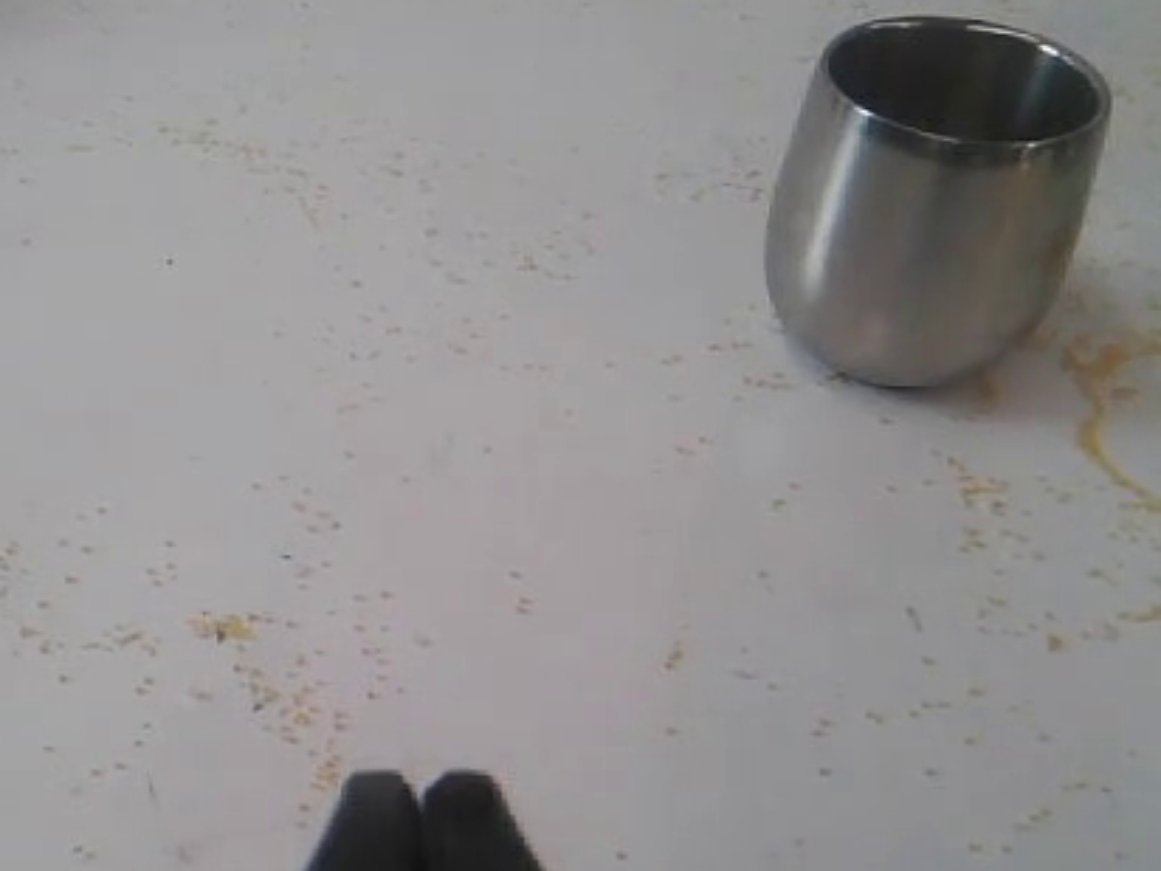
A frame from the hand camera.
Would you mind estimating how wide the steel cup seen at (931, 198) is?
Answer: 7.2 centimetres
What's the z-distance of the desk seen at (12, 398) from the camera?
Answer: 36.6 centimetres
